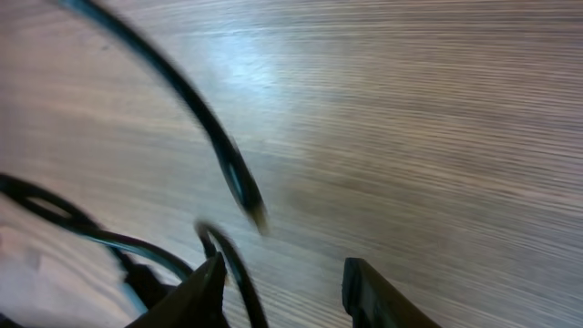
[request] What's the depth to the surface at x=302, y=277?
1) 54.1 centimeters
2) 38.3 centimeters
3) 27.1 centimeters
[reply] 3
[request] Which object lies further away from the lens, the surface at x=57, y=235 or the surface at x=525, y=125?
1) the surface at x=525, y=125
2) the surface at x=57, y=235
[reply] 2
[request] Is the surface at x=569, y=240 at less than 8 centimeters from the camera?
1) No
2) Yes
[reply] 1
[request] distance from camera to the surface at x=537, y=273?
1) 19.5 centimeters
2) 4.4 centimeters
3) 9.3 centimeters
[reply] 1
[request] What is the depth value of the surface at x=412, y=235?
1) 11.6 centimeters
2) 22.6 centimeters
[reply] 2
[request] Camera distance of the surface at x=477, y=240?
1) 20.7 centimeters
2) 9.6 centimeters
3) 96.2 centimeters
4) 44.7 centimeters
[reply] 1
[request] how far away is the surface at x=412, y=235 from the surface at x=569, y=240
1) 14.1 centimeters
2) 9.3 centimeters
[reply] 2
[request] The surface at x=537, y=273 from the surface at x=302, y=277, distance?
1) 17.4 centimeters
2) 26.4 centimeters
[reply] 1
